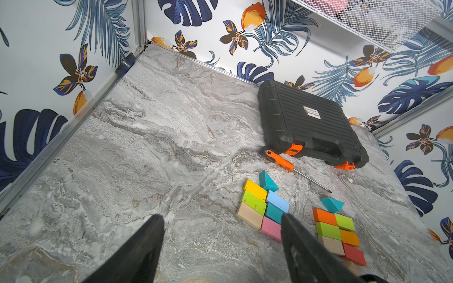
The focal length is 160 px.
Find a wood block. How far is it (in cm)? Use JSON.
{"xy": [246, 213], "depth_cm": 36.3}
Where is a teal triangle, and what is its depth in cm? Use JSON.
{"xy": [268, 185], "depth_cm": 40.6}
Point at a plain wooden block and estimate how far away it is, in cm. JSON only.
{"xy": [332, 245], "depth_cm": 38.8}
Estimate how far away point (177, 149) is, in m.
0.407
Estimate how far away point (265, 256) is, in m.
0.338
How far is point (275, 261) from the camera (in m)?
0.340
